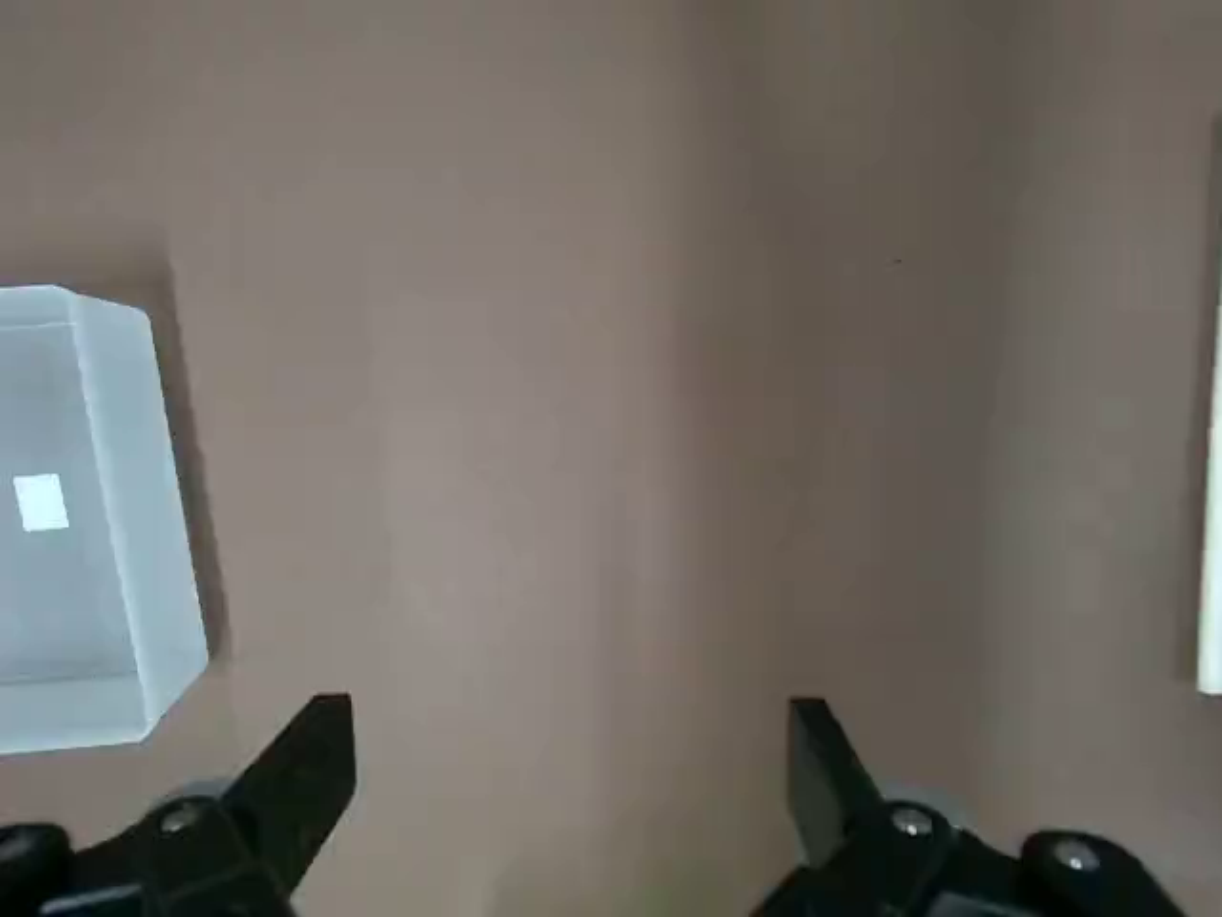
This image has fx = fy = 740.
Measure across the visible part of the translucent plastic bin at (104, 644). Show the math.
Physical size ≈ 31.5 cm
Edge pixels: (103, 300), (103, 744)
Size in pixels = 744 − 300 = 444 px
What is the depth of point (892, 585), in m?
0.632
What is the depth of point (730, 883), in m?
0.671
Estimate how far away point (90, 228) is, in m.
0.570
